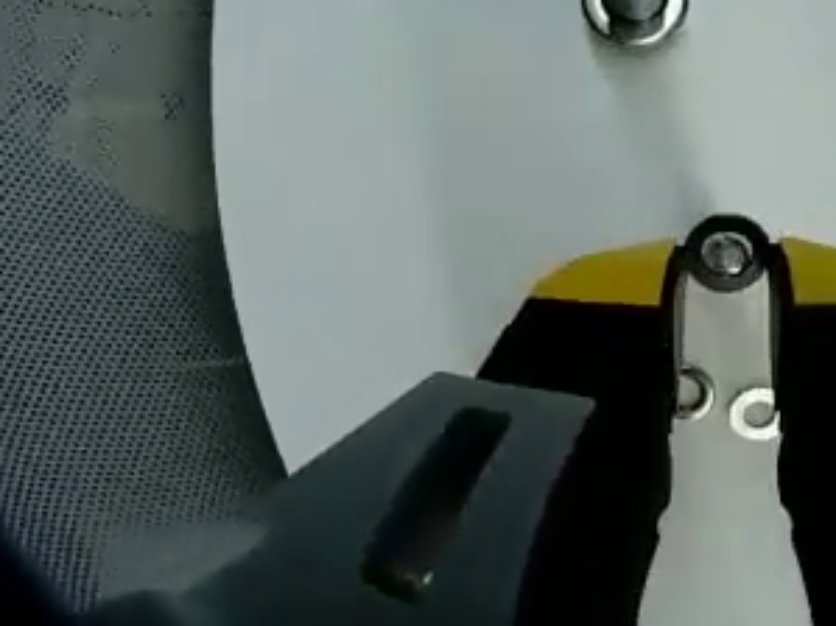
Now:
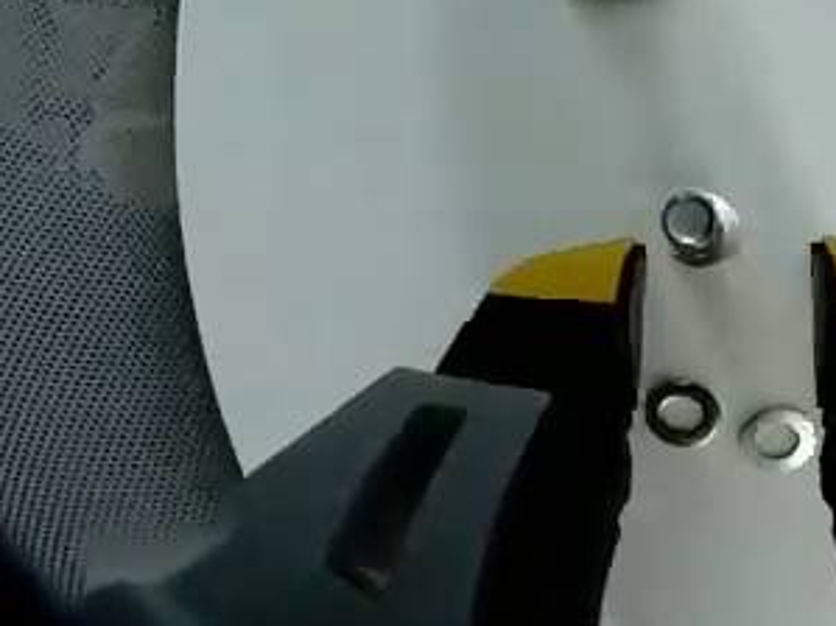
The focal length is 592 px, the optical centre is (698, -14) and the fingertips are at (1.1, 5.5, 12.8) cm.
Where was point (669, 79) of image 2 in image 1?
[678, 127]
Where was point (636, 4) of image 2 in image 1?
[649, 62]
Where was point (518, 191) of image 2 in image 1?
[547, 211]
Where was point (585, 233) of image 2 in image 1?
[622, 237]
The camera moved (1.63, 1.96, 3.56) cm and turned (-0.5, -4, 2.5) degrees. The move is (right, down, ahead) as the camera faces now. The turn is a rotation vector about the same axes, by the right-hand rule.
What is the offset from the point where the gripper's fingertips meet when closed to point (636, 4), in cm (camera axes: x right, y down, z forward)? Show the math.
Match in image 1: (649, 62)
Lens distortion: small
Corrected for the turn = (649, 62) rotated by (0.5, 4, -2.5) degrees = (694, 58)
Shift in x = 694 - 636 = 58 px
Pixels from centre = 694 - 698 = -4 px
Depth = (focal length · move right - pixels from centre · move ahead) / shift = (592 · 1.63 - (-4) · 3.56) / 58 = (964.96 - (-14.24)) / 58 = 979.2 / 58 = 16.9 cm
Right of the camera = (x - centre x) · depth / focal length = (636 - 698) · 16.9 / 592 = -1.8 cm
Down from the camera = (y - centre y) · depth / focal length = (4 - (-14)) · 16.9 / 592 = 0.5 cm
Offset = (right, down, depth) - fingertips = (-1.8, 0.5, 16.9) - (1.1, 5.5, 12.8) = (-2.9, -5.0, 4.1) cm
Between the fingers? no
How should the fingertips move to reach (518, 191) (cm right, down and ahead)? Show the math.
Match in image 1: (547, 211)
Lens distortion: noticeable, but triangulation still works here
Corrected for the turn = (547, 211) rotated by (0.5, 4, -2.5) degrees = (600, 207)
Shift in x = 600 - 518 = 82 px
Pixels from centre = 600 - 698 = -98 px
Depth = (focal length · move right - pixels from centre · move ahead) / shift = (592 · 1.63 - (-98) · 3.56) / 82 = (964.96 - (-348.88)) / 82 = 1313.84 / 82 = 16.0 cm
Right of the camera ≈ -5.2 cm
Down from the camera ≈ 6.0 cm
Offset = (right, down, depth) - fingertips = (-5.2, 6.0, 16.0) - (1.1, 5.5, 12.8) = (-6.3, 0.5, 3.2) cm
Between the fingers? no
